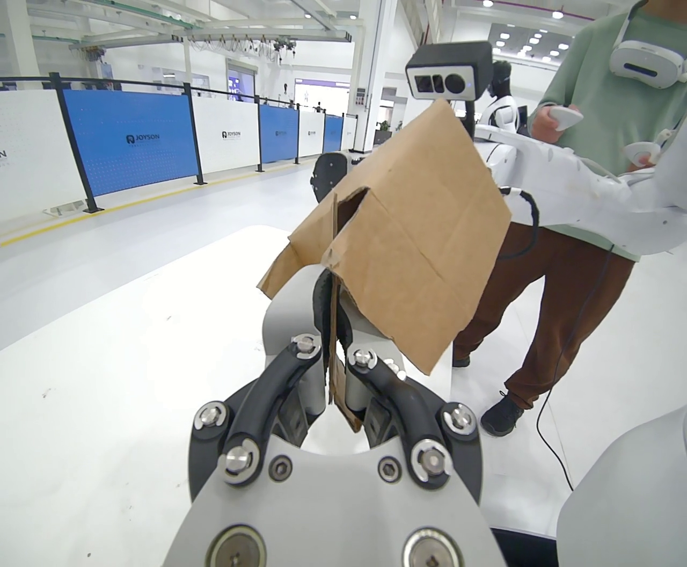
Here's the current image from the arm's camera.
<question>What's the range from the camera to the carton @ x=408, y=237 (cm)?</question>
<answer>10.4 cm</answer>
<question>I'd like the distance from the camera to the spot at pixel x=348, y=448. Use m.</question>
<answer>0.285 m</answer>
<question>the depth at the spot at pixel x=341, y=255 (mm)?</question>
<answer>93 mm</answer>
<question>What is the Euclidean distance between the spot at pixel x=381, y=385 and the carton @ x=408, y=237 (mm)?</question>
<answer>59 mm</answer>
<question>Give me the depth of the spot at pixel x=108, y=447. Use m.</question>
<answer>0.251 m</answer>
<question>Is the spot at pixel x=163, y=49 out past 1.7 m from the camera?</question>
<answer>Yes</answer>
